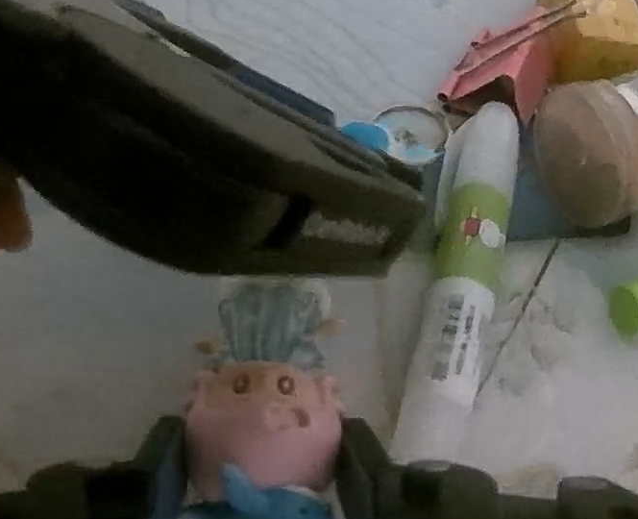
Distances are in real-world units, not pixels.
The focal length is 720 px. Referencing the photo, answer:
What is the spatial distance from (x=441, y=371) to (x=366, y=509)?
2.74 inches

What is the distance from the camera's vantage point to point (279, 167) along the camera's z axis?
94 millimetres

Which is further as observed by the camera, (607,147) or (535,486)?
(607,147)

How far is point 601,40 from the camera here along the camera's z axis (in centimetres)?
22.9

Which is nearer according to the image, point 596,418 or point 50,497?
point 50,497

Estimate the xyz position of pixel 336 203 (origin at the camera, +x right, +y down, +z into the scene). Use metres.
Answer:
(0.003, -0.008, 0.105)

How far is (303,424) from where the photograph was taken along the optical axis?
0.120 meters

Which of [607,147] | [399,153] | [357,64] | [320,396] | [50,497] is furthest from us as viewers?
[357,64]

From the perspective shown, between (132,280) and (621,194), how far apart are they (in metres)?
0.142

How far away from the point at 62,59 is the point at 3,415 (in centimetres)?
12.1

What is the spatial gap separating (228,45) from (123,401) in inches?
5.67

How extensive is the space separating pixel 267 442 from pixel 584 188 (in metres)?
0.132

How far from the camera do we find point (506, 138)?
213mm

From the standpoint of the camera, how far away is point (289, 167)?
0.311ft

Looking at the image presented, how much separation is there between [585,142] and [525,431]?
0.272 ft

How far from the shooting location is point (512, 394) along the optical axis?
0.181 m

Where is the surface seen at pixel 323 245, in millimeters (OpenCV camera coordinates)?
(1, -2, 108)

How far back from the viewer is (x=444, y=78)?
0.825ft

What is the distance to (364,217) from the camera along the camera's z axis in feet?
0.368

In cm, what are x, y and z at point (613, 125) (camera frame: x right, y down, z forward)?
(8.4, -3.8, 18.8)

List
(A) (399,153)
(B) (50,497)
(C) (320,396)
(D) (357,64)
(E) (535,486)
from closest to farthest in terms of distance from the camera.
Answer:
(B) (50,497), (C) (320,396), (E) (535,486), (A) (399,153), (D) (357,64)

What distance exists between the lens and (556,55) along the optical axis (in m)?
0.241

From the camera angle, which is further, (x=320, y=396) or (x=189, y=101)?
(x=320, y=396)
